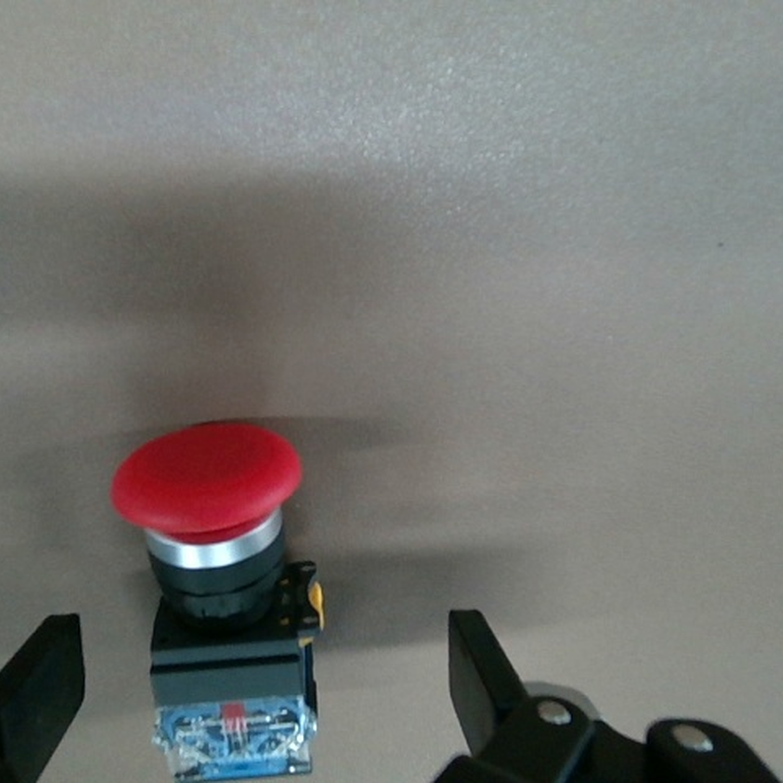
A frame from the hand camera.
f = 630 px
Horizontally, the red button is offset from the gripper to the left.
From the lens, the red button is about 13 centimeters away.
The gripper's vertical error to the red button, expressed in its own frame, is 4 centimeters up.
